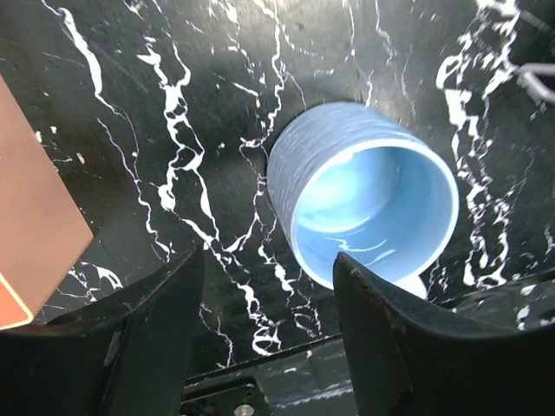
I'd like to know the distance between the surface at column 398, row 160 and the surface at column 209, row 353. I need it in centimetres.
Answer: 24
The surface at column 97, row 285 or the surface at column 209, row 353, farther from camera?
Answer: surface at column 209, row 353
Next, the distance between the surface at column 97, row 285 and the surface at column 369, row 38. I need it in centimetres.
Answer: 28
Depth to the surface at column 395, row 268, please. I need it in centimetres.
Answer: 20
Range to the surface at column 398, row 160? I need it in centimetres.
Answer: 23
